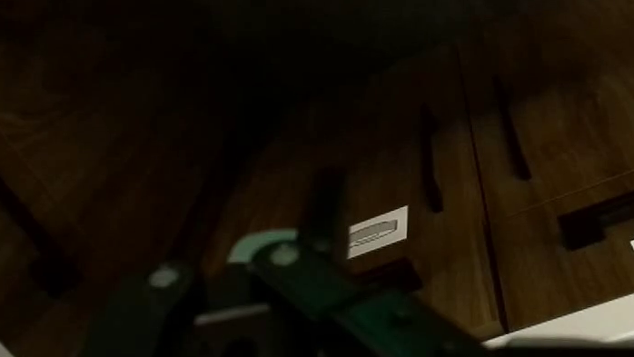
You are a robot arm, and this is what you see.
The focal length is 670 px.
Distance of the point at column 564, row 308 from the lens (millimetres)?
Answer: It's about 522 mm away.
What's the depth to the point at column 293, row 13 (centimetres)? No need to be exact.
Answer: That's 122 cm.
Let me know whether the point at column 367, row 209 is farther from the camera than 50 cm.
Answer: Yes.
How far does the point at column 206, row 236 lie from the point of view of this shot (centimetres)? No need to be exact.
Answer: The point at column 206, row 236 sits about 96 cm away.
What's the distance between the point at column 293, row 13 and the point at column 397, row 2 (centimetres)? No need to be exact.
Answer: About 19 cm.
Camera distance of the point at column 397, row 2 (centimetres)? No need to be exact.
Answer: 119 cm, roughly.
